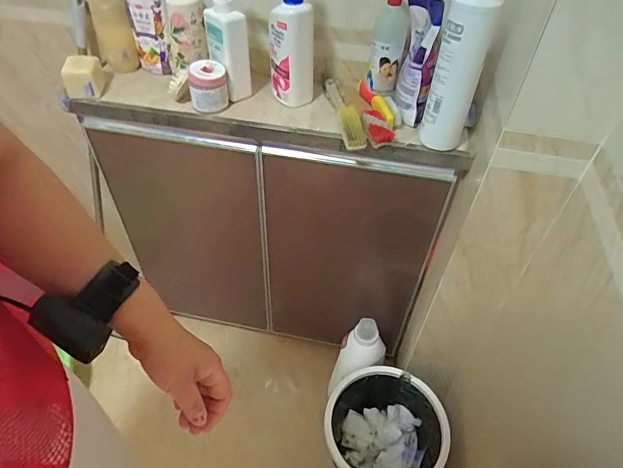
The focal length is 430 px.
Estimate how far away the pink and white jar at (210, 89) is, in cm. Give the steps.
Edge pixels: (207, 59), (207, 113)
Actual size ≈ 10.4 cm
Size in pixels = 113 - 59 = 54 px
Distance = focal length × actual size / size in pixels = 430 × 10.4 / 54 = 82.8 cm
